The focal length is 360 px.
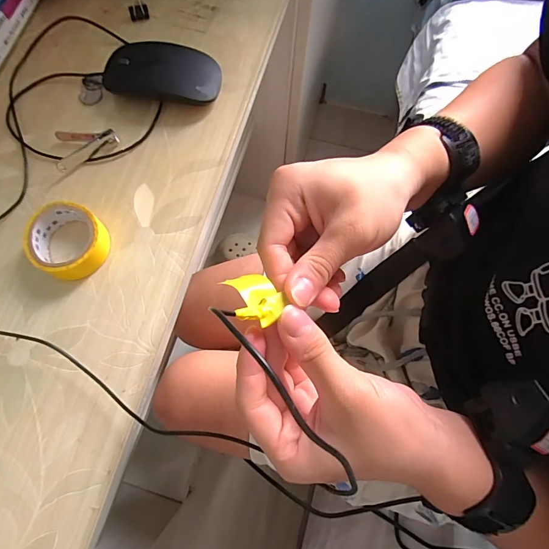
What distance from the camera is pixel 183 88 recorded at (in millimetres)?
333

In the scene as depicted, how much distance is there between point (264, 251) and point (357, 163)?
83 millimetres

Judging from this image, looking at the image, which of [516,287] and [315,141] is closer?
[516,287]

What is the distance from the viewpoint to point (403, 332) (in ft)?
1.303

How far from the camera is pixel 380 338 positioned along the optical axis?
0.392 m

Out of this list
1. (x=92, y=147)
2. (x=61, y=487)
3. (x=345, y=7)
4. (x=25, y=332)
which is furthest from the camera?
(x=345, y=7)

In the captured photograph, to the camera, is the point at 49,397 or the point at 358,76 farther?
the point at 358,76

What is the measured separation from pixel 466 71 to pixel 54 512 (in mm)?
840

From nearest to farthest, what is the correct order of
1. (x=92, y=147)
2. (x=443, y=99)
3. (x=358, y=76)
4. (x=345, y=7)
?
(x=92, y=147), (x=443, y=99), (x=345, y=7), (x=358, y=76)

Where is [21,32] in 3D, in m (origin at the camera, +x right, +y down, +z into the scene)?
(-0.263, -0.249, 0.376)

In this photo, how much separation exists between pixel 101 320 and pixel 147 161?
15.2 cm

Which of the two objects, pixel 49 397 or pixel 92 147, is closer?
pixel 49 397

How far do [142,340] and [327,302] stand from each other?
0.154 m

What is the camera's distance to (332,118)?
1.274 metres

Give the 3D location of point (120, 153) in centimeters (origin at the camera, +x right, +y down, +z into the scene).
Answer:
(-14.4, -11.1, 33.5)

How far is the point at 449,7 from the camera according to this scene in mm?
735

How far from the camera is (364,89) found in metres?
1.238

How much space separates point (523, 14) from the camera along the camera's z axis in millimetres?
693

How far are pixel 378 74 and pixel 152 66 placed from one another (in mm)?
1072

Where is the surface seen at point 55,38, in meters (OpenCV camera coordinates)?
(-0.224, -0.239, 0.372)

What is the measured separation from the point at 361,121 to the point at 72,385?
1.278 m

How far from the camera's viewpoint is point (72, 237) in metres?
0.306

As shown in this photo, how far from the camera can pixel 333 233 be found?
21.2cm
